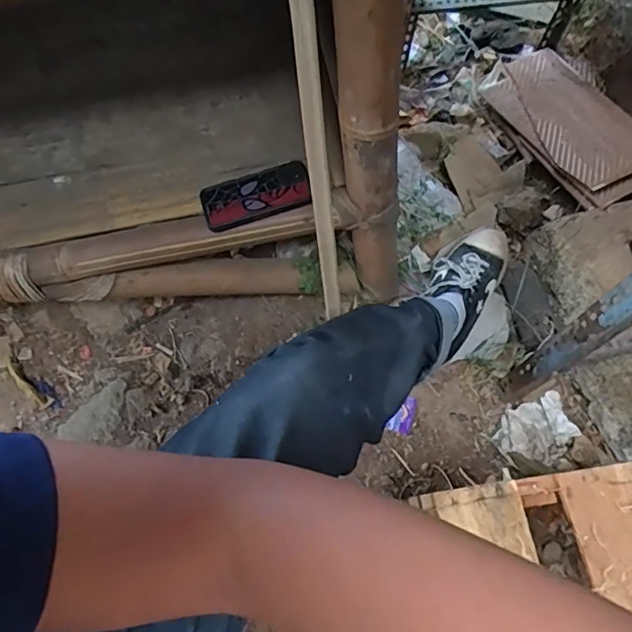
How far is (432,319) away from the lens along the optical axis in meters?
0.775

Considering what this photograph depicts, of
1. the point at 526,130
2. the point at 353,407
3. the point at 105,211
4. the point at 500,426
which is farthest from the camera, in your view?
the point at 526,130

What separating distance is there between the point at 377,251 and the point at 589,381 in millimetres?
447

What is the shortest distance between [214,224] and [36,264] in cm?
27.5

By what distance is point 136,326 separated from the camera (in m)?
1.020

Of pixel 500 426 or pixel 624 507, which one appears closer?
pixel 624 507

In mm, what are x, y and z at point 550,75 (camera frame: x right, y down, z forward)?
(542, -555, 1171)

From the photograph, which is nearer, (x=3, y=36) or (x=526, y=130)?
(x=3, y=36)

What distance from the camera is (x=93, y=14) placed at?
0.786 metres

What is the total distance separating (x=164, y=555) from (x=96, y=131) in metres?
0.837

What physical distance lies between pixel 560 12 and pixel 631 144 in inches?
13.93

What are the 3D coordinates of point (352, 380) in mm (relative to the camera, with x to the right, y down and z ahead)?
(33, 58, 473)

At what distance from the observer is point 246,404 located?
0.463 m

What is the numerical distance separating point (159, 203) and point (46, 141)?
0.857 ft

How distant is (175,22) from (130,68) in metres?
0.135

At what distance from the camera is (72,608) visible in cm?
21.7

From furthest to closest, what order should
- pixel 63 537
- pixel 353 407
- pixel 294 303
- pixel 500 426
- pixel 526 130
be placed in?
pixel 526 130 → pixel 294 303 → pixel 500 426 → pixel 353 407 → pixel 63 537

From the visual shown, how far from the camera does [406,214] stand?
102.6 cm

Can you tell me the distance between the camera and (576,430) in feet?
2.930

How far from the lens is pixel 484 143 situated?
114.8cm

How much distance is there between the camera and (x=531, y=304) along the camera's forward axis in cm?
97.1

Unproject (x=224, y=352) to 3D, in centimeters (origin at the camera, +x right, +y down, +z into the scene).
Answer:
(-17.2, 6.9, 98.8)

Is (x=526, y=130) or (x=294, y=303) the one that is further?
(x=526, y=130)
